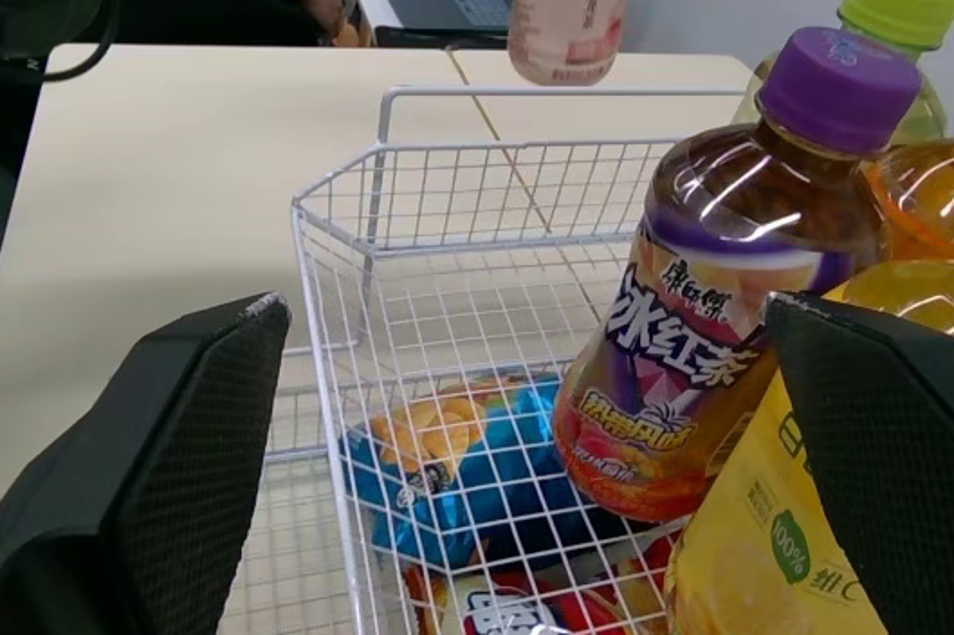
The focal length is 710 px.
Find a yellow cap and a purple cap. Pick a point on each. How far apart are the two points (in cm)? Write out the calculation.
Yellow cap: pixel (904, 0), depth ~ 24.5 cm
Purple cap: pixel (837, 87), depth ~ 15.0 cm
Offset across the image ~ 9.2 cm
Depth offset = 24.5 - 15.0 = 9.5 cm
Straight-line distance = sqrt(offset across the image**2 + depth offset**2) = sqrt(9.2**2 + 9.5**2) = 13.2 cm
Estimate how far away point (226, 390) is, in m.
0.077
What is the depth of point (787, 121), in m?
0.160
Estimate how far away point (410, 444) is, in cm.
30.5
